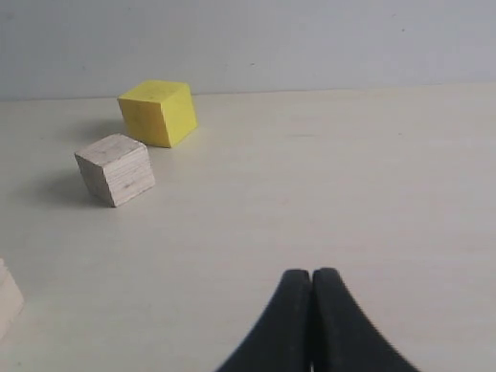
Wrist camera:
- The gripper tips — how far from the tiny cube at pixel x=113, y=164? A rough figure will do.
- 39 cm from the fingertips.
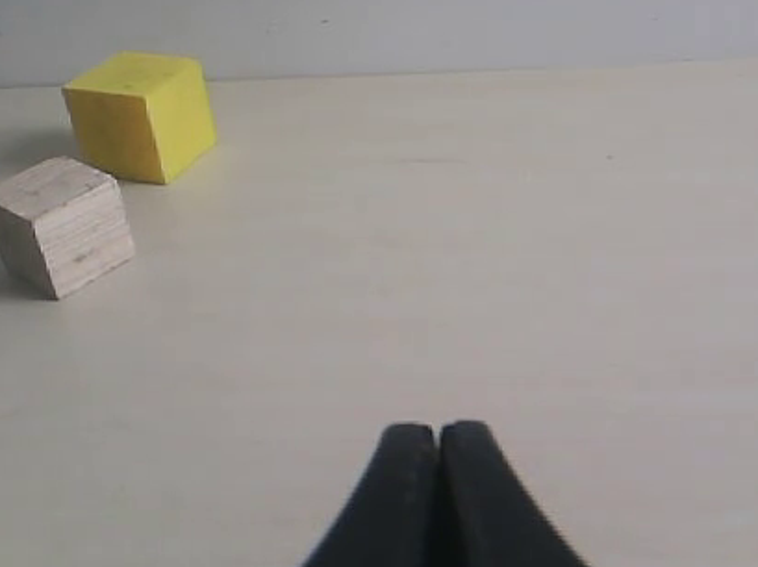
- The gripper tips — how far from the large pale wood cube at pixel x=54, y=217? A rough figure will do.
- 39 cm from the fingertips.
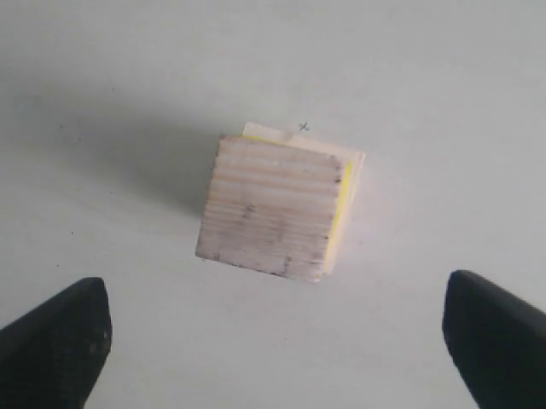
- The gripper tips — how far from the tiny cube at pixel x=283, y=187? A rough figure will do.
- 5 cm from the fingertips.
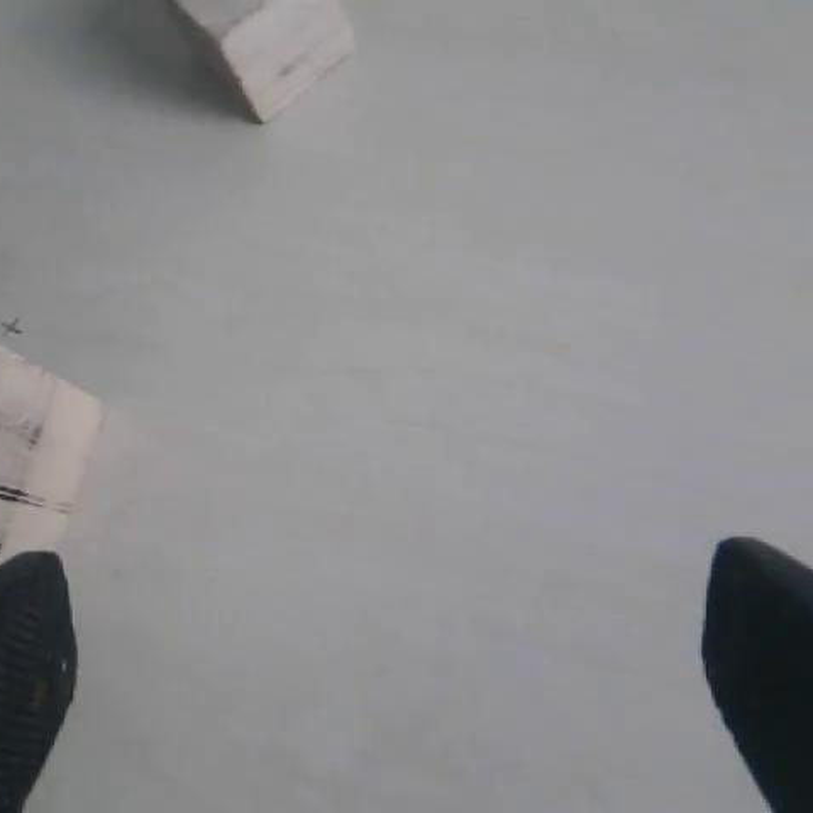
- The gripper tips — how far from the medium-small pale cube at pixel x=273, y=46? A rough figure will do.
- 24 cm from the fingertips.
